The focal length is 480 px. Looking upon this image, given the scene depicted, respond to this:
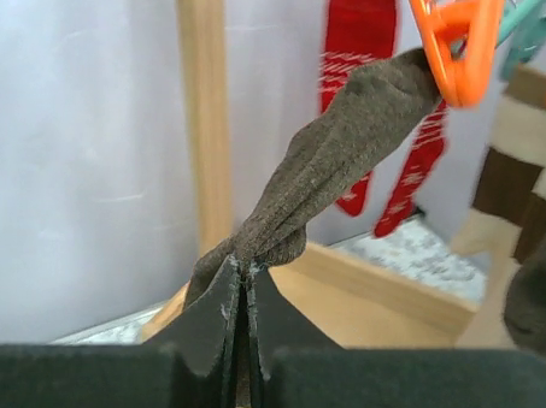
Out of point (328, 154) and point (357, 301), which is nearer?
point (328, 154)

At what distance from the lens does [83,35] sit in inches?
17.76

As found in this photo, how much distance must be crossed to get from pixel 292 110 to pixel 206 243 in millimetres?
214

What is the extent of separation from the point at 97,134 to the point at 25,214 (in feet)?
0.408

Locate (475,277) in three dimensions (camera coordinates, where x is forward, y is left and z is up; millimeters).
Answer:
(678, -284, -103)

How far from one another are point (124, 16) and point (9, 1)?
10.3 cm

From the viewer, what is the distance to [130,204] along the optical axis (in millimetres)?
576

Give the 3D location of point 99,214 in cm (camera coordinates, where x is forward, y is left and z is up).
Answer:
(56.2, 21.0, -1.3)

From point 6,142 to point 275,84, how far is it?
0.310 meters

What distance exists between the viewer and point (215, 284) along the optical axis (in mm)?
117

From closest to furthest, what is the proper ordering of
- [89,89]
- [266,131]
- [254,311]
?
[254,311] < [89,89] < [266,131]

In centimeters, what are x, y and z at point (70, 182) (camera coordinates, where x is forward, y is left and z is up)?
(52.4, 23.0, 2.5)

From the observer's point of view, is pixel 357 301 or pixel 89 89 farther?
pixel 357 301

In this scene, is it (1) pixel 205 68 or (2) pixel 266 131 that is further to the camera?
(2) pixel 266 131

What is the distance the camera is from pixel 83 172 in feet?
1.725

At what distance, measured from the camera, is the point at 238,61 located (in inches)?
21.39

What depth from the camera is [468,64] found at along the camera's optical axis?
0.431ft

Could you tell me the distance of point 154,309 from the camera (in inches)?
25.15

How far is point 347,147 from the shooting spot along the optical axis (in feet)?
0.460

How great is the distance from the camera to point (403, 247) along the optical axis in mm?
726

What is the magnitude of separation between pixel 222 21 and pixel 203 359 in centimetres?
39.9

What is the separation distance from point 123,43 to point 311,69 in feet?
0.768

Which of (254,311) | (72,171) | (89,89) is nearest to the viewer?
(254,311)
